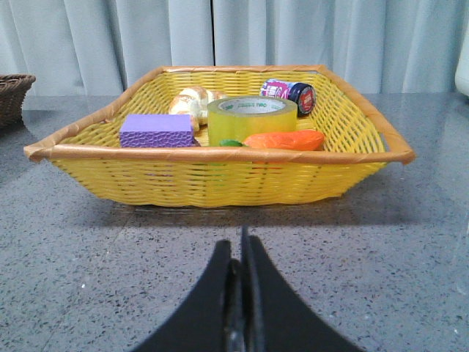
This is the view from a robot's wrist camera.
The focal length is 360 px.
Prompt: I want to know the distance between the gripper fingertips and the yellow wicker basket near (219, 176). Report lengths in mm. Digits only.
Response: 165

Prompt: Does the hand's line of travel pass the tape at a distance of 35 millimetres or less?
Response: yes

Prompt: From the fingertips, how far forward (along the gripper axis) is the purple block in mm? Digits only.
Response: 198

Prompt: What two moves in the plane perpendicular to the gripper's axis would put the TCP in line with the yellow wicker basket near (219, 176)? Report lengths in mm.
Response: left: 14; down: 34

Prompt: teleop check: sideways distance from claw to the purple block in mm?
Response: left: 68

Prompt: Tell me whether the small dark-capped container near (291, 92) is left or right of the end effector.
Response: right

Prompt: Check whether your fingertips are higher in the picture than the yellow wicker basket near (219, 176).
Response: no

